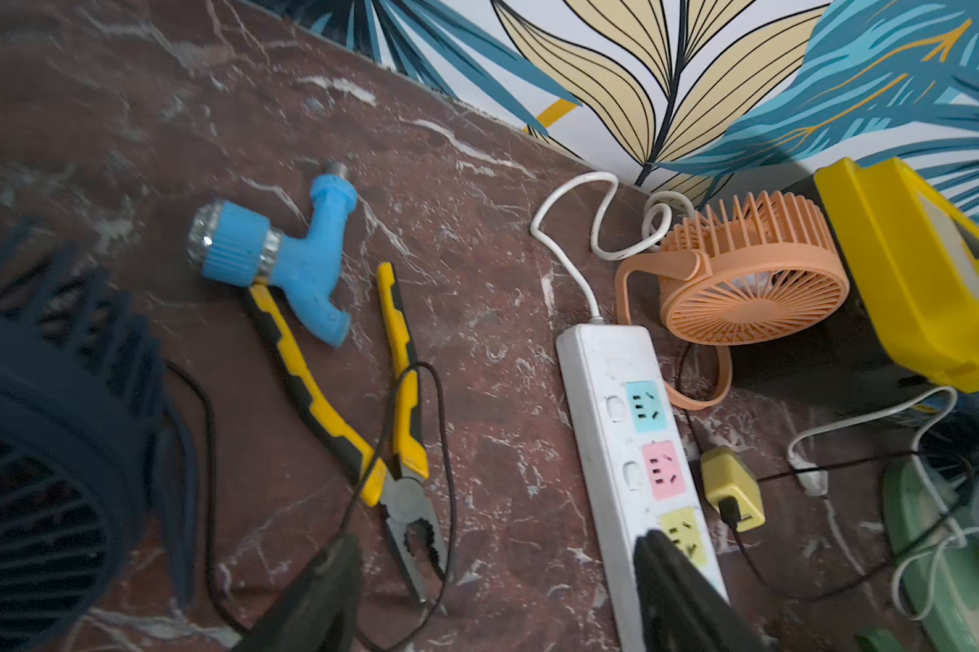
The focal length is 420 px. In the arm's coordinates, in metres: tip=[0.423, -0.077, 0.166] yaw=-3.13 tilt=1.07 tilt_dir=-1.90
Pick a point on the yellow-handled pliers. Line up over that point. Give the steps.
Yellow-handled pliers: pixel (388, 490)
Where the gripper would land: (342, 552)
Error right in the image ~ 0.014 m
Error up in the image ~ 0.027 m
Image right, in the arm's axes = (cos(yaw), sin(yaw)) = (cos(-3.13), sin(-3.13)) = (-1.000, -0.012)
Image up, in the arm's axes = (-sin(yaw), cos(yaw)) = (0.012, -1.000)
Move = error right * image right + error up * image up = 0.014 * (-1.000, -0.012) + 0.027 * (0.012, -1.000) = (-0.014, -0.027) m
Goal = tip + move = (0.423, -0.077) + (-0.014, -0.027) = (0.409, -0.104) m
Distance to move = sqrt((-0.014)**2 + (-0.027)**2) = 0.030 m
Lined up before moving (within 0.02 m)? 0.030 >= 0.02, so no
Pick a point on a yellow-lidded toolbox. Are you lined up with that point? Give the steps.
Yellow-lidded toolbox: pixel (952, 305)
Where the gripper would land: (342, 552)
Error right in the image ~ 0.343 m
Error up in the image ~ 0.138 m
Image right, in the arm's axes = (cos(yaw), sin(yaw)) = (cos(-3.13), sin(-3.13)) = (-1.000, -0.012)
Image up, in the arm's axes = (-sin(yaw), cos(yaw)) = (0.012, -1.000)
Move = error right * image right + error up * image up = 0.343 * (-1.000, -0.012) + 0.138 * (0.012, -1.000) = (-0.341, -0.142) m
Goal = tip + move = (0.423, -0.077) + (-0.341, -0.142) = (0.082, -0.219) m
Distance to move = sqrt((-0.341)**2 + (-0.142)**2) = 0.369 m
Lined up (within 0.02 m)? 0.369 >= 0.02, so no
